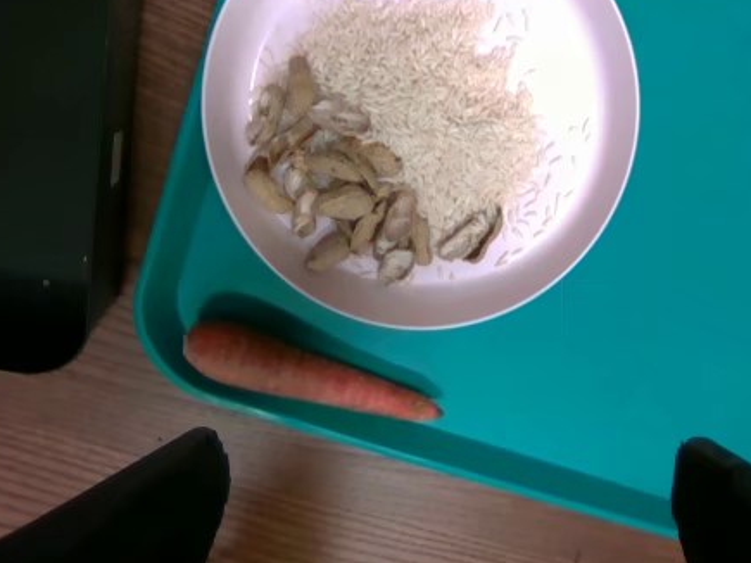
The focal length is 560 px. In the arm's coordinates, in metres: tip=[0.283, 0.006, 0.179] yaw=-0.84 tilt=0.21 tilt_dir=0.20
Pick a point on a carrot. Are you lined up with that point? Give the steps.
Carrot: pixel (237, 356)
Spot straight below the gripper: (410, 235)
Error right in the image ≈ -0.080 m
Error up in the image ≈ -0.053 m
Image right, in the arm's axes = (cos(yaw), sin(yaw)) = (cos(-0.84), sin(-0.84)) = (0.667, -0.745)
Image up, in the arm's axes = (-sin(yaw), cos(yaw)) = (0.745, 0.667)
Move = error right * image right + error up * image up = -0.080 * (0.667, -0.745) + (-0.053) * (0.745, 0.667) = (-0.093, 0.024) m
Target = tip + move = (0.283, 0.006) + (-0.093, 0.024) = (0.190, 0.030) m
Distance to move = sqrt((-0.093)^2 + 0.024^2) = 0.096 m
Lined up (within 0.02 m)? 0.096 >= 0.02, so no
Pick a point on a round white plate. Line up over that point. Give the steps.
Round white plate: pixel (560, 19)
Spot straight below the gripper: (410, 235)
Error right in the image ≈ 0.067 m
Error up in the image ≈ 0.094 m
Image right, in the arm's axes = (cos(yaw), sin(yaw)) = (cos(-0.84), sin(-0.84)) = (0.667, -0.745)
Image up, in the arm's axes = (-sin(yaw), cos(yaw)) = (0.745, 0.667)
Move = error right * image right + error up * image up = 0.067 * (0.667, -0.745) + 0.094 * (0.745, 0.667) = (0.115, 0.013) m
Target = tip + move = (0.283, 0.006) + (0.115, 0.013) = (0.398, 0.019) m
Distance to move = sqrt(0.115^2 + 0.013^2) = 0.116 m
Already lined up (within 0.02 m)? 0.116 >= 0.02, so no
